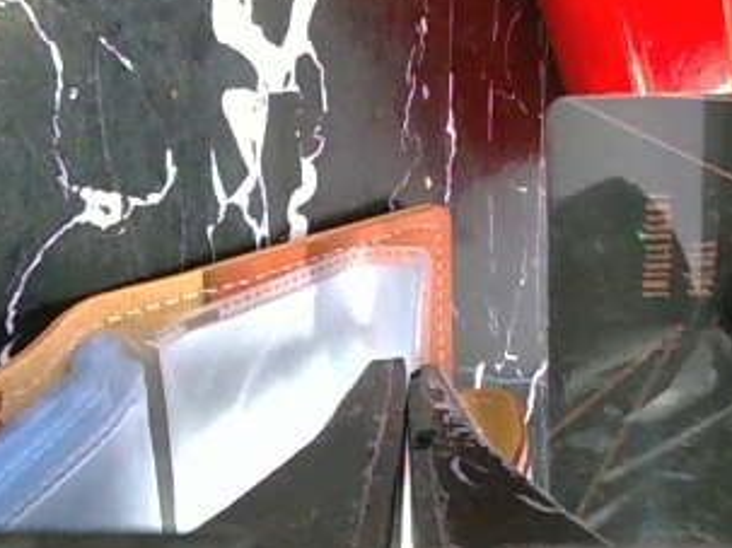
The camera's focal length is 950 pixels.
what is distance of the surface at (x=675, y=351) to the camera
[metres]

0.129 m

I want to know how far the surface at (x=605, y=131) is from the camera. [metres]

0.120 m

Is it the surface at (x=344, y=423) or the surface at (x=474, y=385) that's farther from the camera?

The surface at (x=474, y=385)

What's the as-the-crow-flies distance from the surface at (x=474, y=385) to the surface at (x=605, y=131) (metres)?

0.097 m

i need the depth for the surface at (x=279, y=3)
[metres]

0.139 m

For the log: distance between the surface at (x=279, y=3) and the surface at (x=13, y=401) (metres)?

0.068 m

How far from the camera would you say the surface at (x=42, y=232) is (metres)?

0.115 m

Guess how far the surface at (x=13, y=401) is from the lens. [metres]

0.107 m

